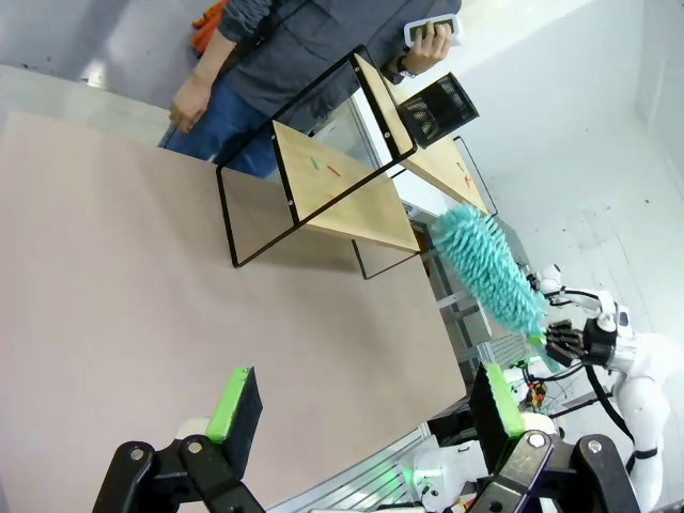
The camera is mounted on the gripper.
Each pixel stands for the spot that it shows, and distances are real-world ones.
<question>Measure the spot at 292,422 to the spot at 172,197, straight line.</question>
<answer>Estimated: 16.4 inches.</answer>
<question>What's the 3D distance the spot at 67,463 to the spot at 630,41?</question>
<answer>Looks like 129.9 inches.</answer>
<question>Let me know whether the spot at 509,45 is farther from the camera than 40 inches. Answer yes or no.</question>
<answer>yes</answer>
